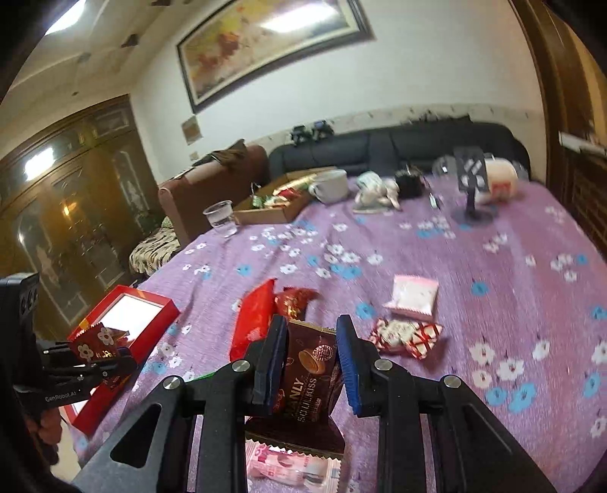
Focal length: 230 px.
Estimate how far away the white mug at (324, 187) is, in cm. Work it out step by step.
True span ≈ 9.4 cm
Edge pixels: (308, 190), (348, 184)
Span in pixels = sqrt((348 - 308)^2 + (190 - 184)^2) = 40 px
Depth = focal length * true span / span in pixels = 230 * 9.4 / 40 = 54.0 cm
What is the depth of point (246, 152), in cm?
159.2
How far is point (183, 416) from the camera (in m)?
0.056
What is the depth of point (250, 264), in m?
0.388
